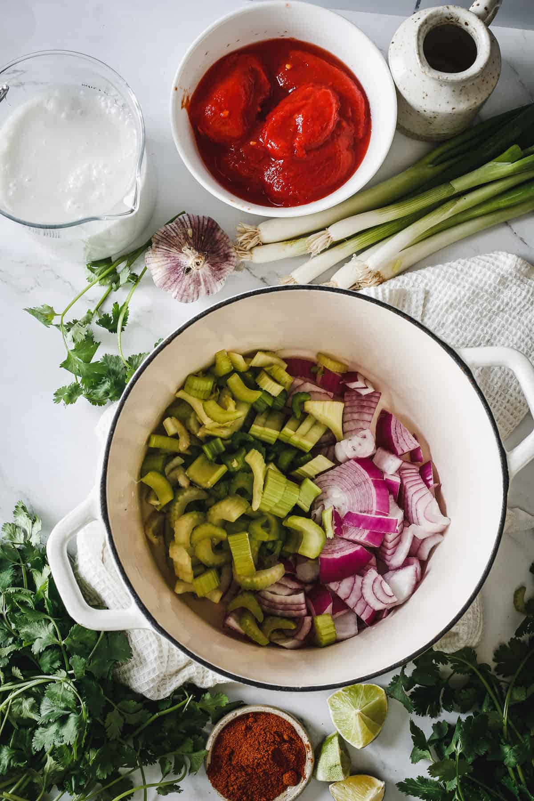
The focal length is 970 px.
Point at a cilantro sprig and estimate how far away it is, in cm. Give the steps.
Location: (83, 338)
Edge pixels: (69, 405), (181, 212)
Size in the image = sqrt((181 - 69)^2 + (405 - 212)^2) = 223 px
Actual size: about 16.1 cm
Distance = focal length * actual size / size in the image = 970 * 16.1 / 223 = 70.0 cm
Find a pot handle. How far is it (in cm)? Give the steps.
Location: (70, 580)
Edge pixels: (62, 519), (107, 629)
Size in the image = sqrt((107 - 62)^2 + (629 - 519)^2) = 119 px
Actual size: about 7.1 cm
Distance = focal length * actual size / size in the image = 970 * 7.1 / 119 = 57.9 cm
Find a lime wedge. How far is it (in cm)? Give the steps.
Location: (358, 713)
Edge pixels: (354, 747), (362, 684)
Size in the image = sqrt((362 - 354)^2 + (747 - 684)^2) = 64 px
Actual size: about 4.6 cm
Distance = focal length * actual size / size in the image = 970 * 4.6 / 64 = 69.7 cm
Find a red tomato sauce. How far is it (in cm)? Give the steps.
Location: (281, 122)
Edge pixels: (188, 107), (369, 136)
Size in the image = sqrt((369 - 188)^2 + (136 - 107)^2) = 183 px
Actual size: about 13.0 cm
Distance = focal length * actual size / size in the image = 970 * 13.0 / 183 = 68.9 cm
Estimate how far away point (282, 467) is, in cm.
67.8
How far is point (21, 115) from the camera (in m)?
0.678
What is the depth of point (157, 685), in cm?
69.7
